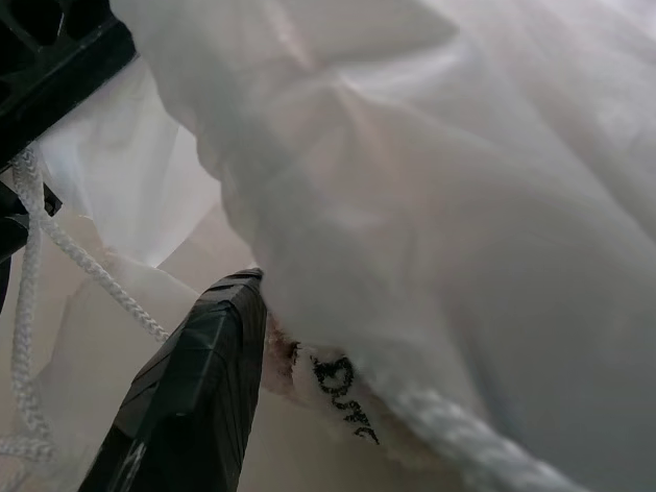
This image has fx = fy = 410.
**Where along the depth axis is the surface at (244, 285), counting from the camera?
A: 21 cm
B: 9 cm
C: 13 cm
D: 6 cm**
B

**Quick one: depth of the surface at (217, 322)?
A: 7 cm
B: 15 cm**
A

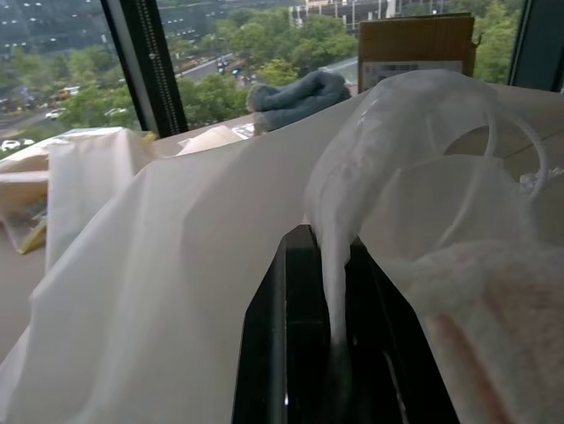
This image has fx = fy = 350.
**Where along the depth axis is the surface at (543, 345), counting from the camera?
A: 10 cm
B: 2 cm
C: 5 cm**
A

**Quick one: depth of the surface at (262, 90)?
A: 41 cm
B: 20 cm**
A

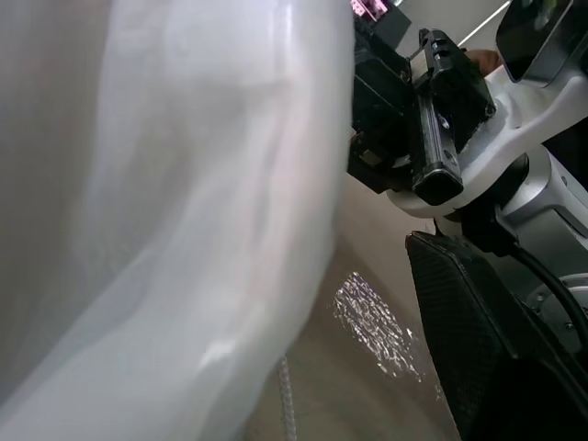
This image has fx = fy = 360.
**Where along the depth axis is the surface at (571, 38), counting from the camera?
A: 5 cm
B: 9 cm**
B

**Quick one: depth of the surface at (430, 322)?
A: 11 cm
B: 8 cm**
B

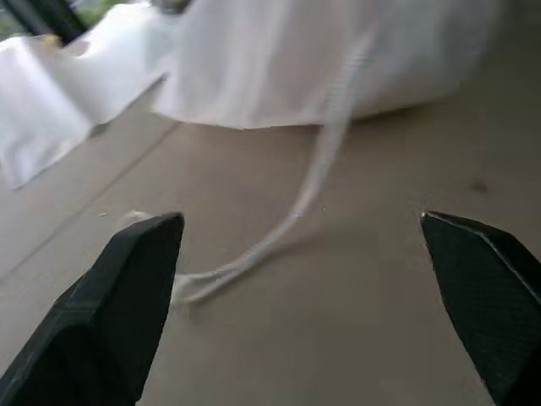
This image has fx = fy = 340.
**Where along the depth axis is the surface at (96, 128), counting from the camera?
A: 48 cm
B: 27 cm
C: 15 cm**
B

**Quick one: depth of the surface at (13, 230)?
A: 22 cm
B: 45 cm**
A

